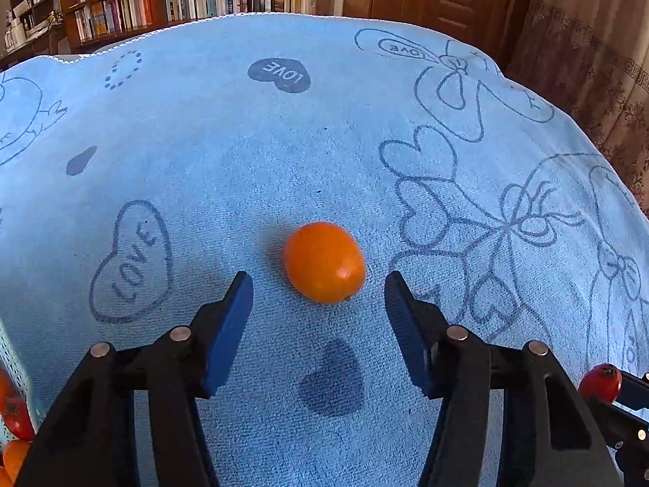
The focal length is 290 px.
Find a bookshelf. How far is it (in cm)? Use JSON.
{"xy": [144, 4], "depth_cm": 100.1}
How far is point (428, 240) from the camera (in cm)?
16.9
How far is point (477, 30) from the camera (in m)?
1.00
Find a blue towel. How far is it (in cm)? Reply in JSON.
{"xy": [112, 184], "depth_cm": 17.2}
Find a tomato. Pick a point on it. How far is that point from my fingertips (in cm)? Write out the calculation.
Where the fingertips would meet: at (315, 280), depth ≈ 13.1 cm
Tomato: at (323, 261), depth ≈ 12.6 cm
Forward = object depth − fingertip depth = 12.6 − 13.1 = -0.5 cm
Right of the fingertips ≈ 0.3 cm
Down from the fingertips ≈ -1.0 cm
Distance = √(forward² + right² + down²) = √((-0.5)² + 0.3² + (-1.0)²) = 1.2 cm
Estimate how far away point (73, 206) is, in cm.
15.7
